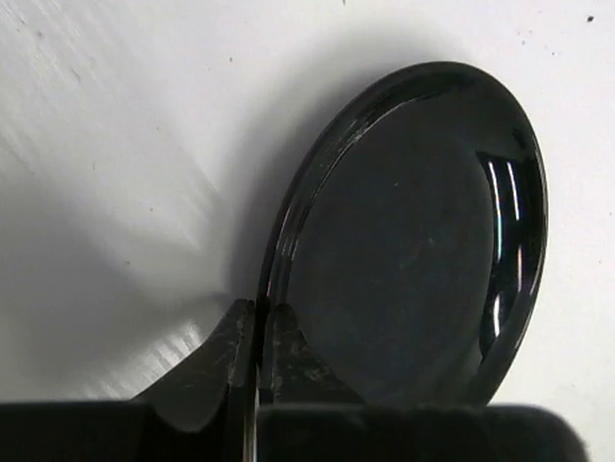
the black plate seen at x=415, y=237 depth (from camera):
0.18 m
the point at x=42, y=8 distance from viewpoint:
0.11 m
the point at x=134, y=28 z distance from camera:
0.12 m
